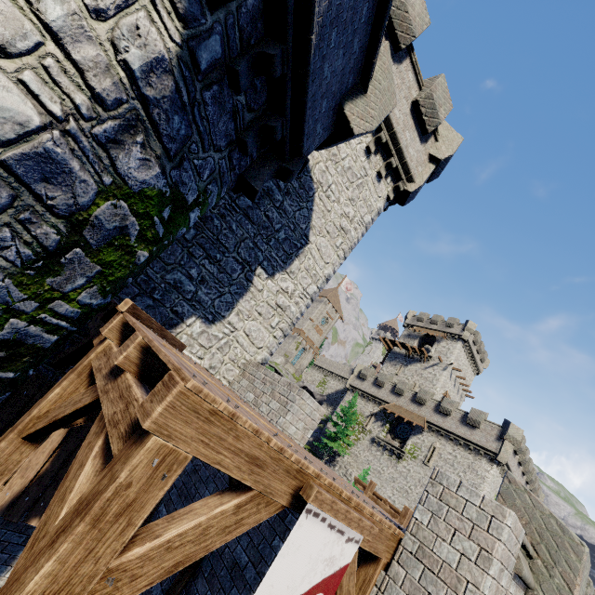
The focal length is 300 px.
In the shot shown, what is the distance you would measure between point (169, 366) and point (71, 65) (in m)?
2.83

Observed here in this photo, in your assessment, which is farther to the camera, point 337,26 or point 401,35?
point 401,35

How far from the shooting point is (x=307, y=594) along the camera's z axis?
2.70m

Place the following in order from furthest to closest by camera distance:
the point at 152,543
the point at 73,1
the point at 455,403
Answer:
the point at 455,403 → the point at 73,1 → the point at 152,543

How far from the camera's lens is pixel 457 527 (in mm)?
3760

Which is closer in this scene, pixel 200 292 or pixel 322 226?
pixel 200 292

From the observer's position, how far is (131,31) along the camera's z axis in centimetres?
289

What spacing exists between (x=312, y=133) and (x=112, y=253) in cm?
434

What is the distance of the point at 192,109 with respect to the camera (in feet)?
12.7

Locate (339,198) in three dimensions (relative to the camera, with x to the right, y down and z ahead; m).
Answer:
(1.44, -3.36, 10.11)

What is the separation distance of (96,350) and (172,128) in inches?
120

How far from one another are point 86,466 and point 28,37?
11.3 feet

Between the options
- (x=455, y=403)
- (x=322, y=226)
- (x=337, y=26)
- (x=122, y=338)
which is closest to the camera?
(x=122, y=338)

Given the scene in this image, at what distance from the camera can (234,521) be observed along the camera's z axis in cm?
240

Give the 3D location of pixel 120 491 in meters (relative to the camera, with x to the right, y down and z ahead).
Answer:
(-1.09, 1.19, 1.82)

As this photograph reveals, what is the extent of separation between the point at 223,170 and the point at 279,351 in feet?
166

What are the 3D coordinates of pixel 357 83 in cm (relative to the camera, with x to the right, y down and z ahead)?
(128, -458, 636)

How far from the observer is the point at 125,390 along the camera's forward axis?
2.71m

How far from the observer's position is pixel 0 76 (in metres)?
2.37

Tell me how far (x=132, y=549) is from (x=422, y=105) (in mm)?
14027

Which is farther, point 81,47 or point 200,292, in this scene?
point 200,292

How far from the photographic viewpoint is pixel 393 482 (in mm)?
32812

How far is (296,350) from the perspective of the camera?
177 ft
